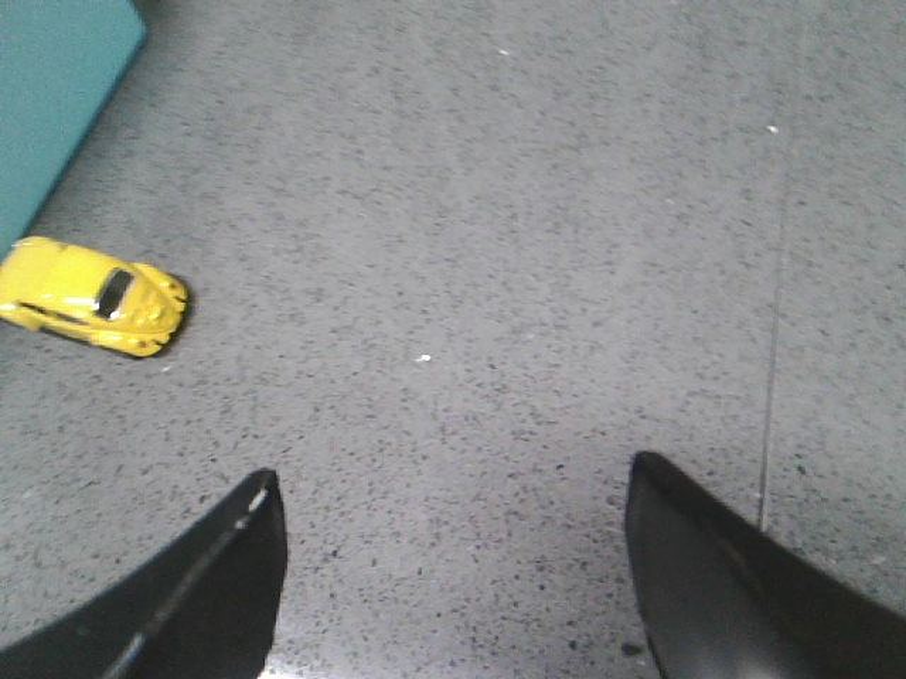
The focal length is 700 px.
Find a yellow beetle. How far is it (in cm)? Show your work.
Location: (95, 297)
Edge pixels: (79, 338), (101, 253)
Size in pixels = √((101 - 79)² + (338 - 253)²) = 88 px
Real size ≈ 4.3 cm
Depth = focal length · real size / size in pixels = 700 · 4.3 / 88 = 34.2 cm
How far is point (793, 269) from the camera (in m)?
0.32
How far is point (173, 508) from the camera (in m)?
0.32
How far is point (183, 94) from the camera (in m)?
0.43
